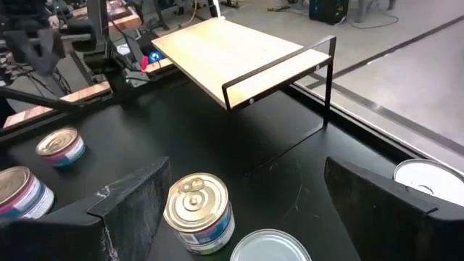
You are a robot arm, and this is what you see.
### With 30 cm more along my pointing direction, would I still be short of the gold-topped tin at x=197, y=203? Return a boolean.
False

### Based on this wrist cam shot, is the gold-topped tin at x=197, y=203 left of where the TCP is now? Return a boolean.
True

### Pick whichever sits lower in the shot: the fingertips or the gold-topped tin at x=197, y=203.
The gold-topped tin at x=197, y=203

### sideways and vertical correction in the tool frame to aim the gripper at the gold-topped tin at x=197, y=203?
Left: 5.4 cm, then down: 13.7 cm

